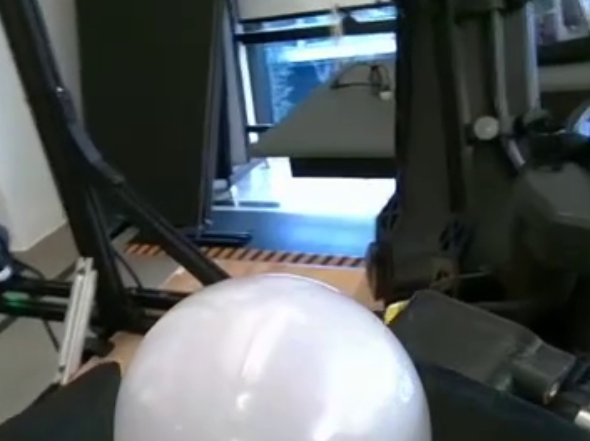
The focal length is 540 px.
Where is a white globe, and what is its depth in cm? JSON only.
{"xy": [273, 430], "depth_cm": 8.2}
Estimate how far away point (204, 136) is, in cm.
258.0
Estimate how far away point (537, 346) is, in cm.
15.9
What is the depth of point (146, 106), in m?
2.64
